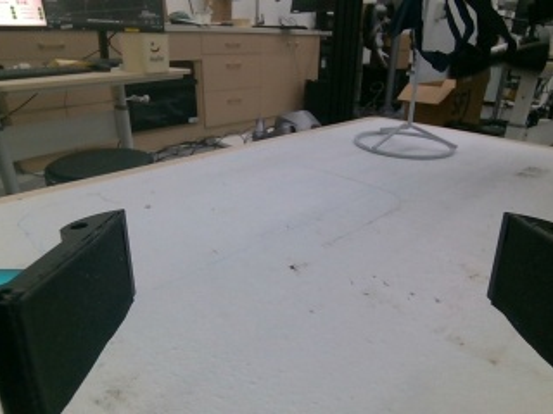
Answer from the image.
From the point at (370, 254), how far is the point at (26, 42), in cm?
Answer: 244
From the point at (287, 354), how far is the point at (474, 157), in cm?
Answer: 42
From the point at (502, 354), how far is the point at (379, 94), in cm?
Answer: 362
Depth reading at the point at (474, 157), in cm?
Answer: 48
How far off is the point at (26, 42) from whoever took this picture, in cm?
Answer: 201
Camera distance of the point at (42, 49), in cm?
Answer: 207
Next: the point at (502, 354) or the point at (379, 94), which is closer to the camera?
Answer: point at (502, 354)
